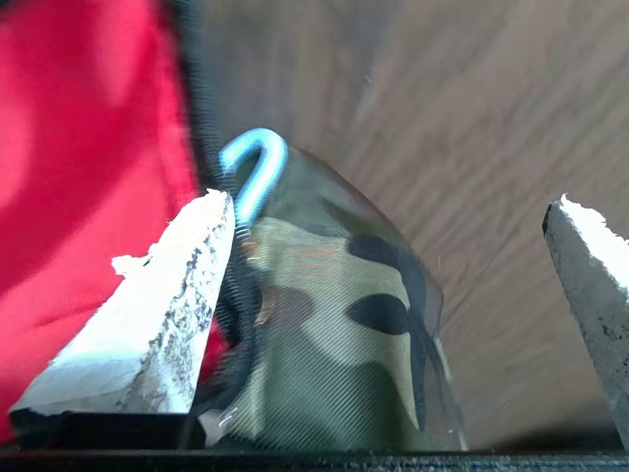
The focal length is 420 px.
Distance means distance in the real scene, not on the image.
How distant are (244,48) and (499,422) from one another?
18.50 inches

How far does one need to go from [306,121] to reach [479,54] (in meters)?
0.095

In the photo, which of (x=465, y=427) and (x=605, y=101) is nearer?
(x=605, y=101)

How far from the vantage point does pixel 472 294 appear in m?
0.324

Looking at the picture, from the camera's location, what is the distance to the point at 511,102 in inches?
8.65

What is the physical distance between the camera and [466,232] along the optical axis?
282 mm

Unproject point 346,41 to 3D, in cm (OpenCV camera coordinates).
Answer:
(1.6, -9.4, 20.5)

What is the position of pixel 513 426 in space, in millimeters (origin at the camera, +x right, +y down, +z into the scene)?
(234, 225, 475)

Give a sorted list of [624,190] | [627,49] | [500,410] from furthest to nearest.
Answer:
[500,410], [624,190], [627,49]

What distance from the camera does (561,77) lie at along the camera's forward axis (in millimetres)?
209

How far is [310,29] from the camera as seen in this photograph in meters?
0.202

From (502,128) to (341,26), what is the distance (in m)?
0.106

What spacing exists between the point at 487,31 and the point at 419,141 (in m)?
0.065

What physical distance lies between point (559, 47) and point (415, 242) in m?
0.144

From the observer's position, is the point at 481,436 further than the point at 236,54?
Yes

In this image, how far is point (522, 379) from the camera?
16.02 inches

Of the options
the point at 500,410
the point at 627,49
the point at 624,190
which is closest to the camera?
the point at 627,49

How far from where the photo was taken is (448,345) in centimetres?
36.7

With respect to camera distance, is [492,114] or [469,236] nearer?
[492,114]

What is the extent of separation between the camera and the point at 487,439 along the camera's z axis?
49.3 cm

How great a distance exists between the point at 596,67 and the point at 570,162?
57 mm

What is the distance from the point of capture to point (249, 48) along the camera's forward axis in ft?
0.687

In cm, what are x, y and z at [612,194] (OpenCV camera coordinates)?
(19.5, -2.7, 25.8)
